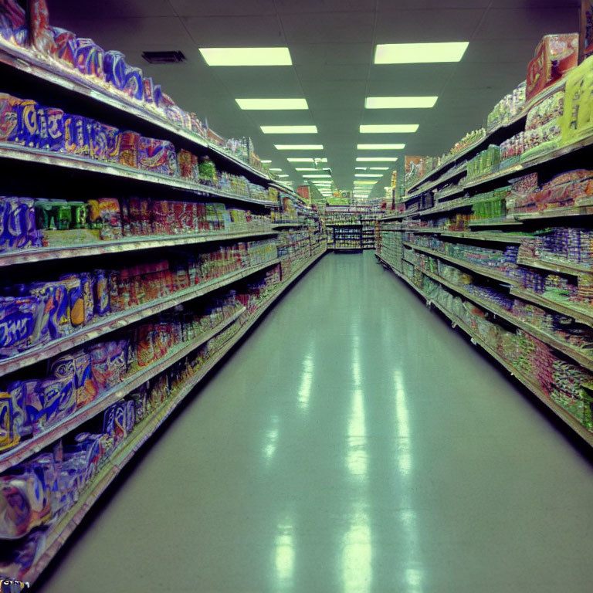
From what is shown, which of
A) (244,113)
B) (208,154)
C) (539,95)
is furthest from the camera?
(244,113)

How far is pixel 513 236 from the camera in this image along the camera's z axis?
9.89ft

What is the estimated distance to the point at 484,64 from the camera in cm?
555

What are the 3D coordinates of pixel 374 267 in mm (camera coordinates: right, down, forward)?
(2363, -873, 12477)

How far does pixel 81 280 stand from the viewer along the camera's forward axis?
1832 millimetres

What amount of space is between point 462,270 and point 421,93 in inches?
137

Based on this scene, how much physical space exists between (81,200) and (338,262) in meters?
12.3

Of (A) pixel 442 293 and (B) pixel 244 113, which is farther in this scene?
(B) pixel 244 113

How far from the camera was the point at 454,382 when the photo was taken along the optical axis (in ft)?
10.5

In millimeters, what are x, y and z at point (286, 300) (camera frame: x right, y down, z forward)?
(-179, 73, 7094)

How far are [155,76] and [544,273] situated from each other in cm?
571

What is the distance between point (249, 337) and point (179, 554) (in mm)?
3215

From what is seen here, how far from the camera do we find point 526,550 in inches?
60.3

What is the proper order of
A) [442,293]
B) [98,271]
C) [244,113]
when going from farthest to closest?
1. [244,113]
2. [442,293]
3. [98,271]

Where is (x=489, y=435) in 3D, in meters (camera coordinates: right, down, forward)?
(1.11, 0.80, 2.38)

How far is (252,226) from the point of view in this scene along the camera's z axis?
199 inches

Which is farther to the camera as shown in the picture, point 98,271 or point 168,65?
point 168,65

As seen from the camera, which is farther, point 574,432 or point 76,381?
point 574,432

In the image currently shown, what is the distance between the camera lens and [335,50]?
16.9 ft

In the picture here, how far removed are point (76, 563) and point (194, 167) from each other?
259 centimetres

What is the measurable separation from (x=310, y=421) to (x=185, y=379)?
0.92m

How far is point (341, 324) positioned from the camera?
205 inches

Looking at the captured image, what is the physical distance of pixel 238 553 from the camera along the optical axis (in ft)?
5.12
